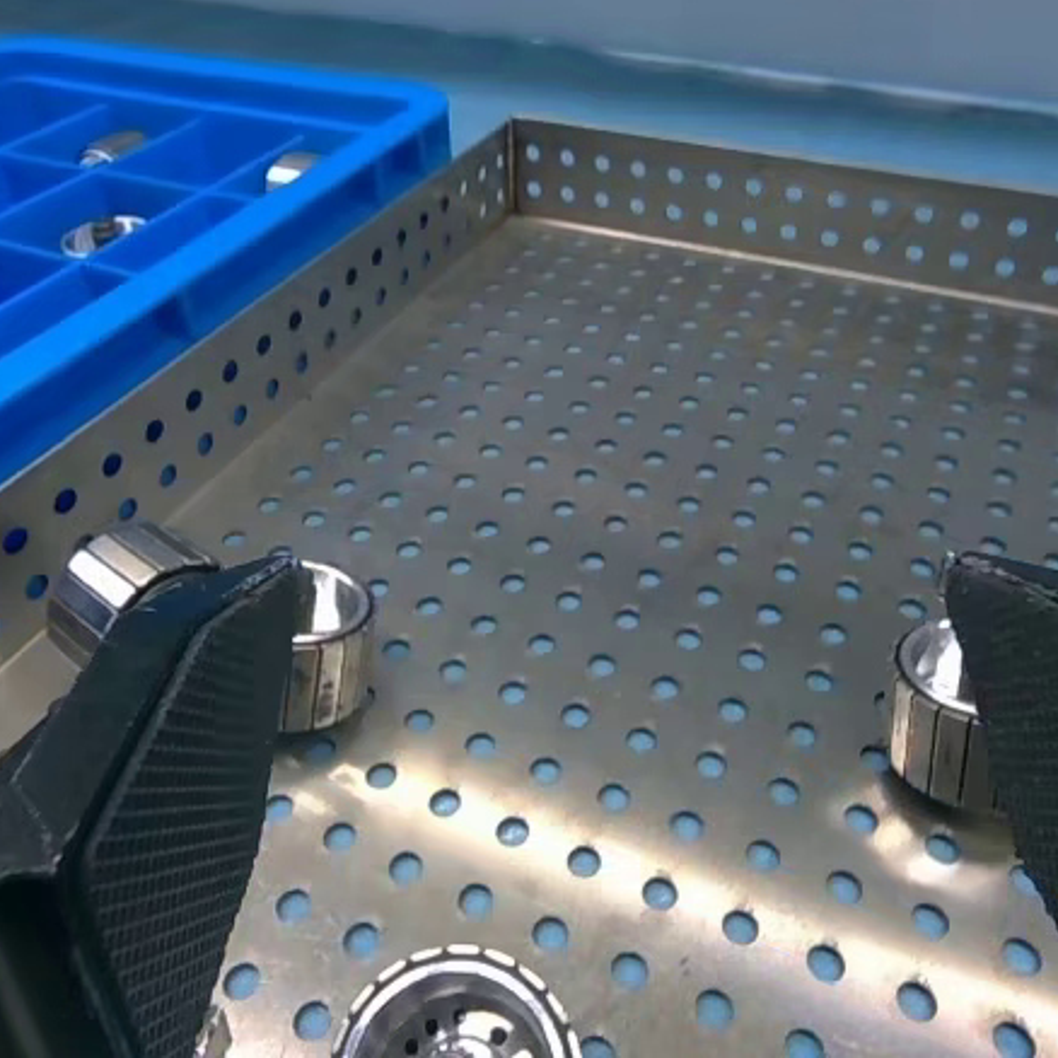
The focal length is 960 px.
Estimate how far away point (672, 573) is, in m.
0.294
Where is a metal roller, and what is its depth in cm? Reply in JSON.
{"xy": [455, 1018], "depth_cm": 18.4}
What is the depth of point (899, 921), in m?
0.205
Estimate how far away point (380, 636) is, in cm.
27.4
